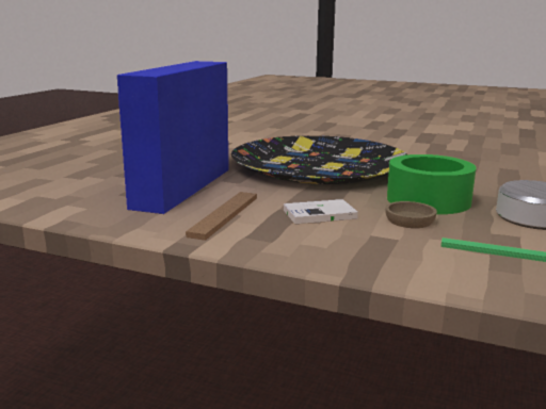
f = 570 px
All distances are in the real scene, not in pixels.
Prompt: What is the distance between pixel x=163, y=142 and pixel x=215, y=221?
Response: 10.9 cm

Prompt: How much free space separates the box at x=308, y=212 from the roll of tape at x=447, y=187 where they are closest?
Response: 6.3 cm

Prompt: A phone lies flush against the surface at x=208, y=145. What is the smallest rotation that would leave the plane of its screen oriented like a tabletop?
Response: 90°

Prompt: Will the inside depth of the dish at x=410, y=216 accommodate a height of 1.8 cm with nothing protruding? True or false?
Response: False

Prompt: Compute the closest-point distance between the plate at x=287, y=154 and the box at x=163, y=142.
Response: 0.5 cm

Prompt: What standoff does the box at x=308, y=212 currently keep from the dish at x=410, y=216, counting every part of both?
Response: 3.1 cm

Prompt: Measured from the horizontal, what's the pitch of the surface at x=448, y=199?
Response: 90°

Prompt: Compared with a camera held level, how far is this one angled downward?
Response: 19°

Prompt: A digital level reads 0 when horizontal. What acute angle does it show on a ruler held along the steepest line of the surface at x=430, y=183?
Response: 90°

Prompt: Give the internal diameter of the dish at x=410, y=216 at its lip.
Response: 5.0 cm

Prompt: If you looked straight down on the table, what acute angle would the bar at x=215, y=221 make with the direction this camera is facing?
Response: 19°

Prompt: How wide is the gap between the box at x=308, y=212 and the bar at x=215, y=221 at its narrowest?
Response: 4.7 cm

